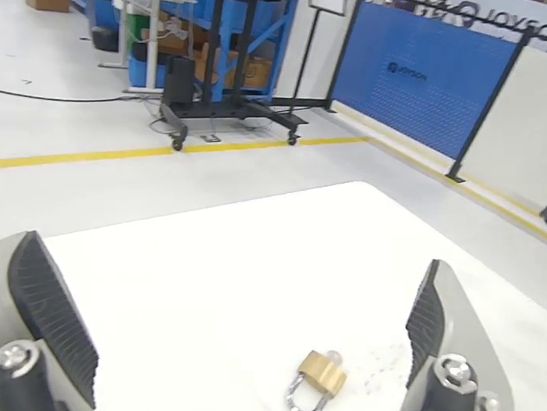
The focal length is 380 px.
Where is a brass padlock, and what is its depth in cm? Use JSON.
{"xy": [319, 370], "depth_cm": 37.9}
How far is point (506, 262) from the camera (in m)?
2.202
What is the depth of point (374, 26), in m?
3.395
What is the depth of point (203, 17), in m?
2.951
